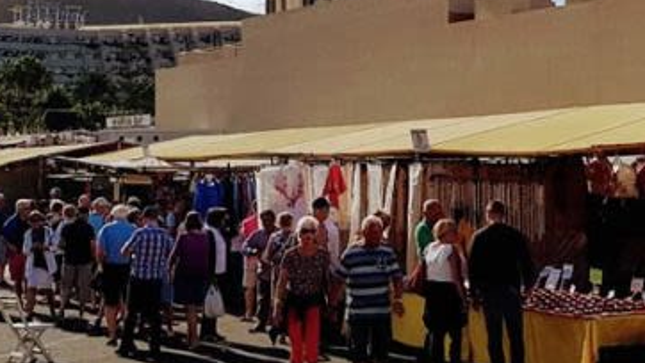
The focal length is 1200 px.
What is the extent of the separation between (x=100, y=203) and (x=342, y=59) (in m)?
15.3

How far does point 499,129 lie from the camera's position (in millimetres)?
14633

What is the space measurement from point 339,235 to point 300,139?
512cm

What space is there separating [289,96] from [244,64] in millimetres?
3321

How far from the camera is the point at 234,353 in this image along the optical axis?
1392 cm

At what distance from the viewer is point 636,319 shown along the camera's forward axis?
10.8 metres

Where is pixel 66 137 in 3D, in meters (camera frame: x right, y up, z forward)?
(-9.51, 1.64, 45.02)

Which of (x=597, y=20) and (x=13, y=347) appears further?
(x=597, y=20)

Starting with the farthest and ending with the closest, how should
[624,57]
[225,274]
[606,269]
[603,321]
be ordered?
[624,57]
[225,274]
[606,269]
[603,321]

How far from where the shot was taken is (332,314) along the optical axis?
14731 millimetres

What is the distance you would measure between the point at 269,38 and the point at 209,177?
1552 centimetres

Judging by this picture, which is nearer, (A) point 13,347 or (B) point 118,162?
(A) point 13,347

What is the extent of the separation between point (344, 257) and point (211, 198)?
9.36 m

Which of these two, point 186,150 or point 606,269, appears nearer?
point 606,269

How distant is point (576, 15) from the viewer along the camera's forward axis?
23.2 meters

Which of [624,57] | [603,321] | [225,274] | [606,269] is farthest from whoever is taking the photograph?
[624,57]

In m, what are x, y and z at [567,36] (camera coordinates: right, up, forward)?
(4.85, 2.88, 23.45)

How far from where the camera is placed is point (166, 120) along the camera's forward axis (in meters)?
45.6

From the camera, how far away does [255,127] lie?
37.0 m

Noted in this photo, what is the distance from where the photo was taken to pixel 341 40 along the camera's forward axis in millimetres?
32186

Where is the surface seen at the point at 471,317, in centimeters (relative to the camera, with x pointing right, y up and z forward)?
(153, -140, 1233)

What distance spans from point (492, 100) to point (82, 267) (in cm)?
1183

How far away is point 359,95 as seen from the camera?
102 feet
